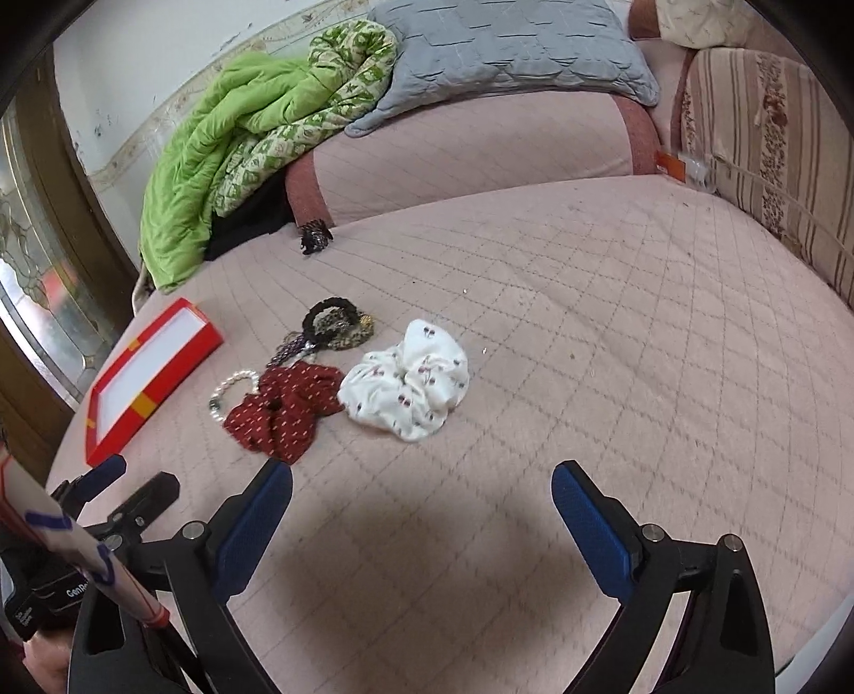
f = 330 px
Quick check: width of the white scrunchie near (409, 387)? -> 7.7 cm.
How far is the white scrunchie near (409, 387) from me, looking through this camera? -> 19.6 cm.
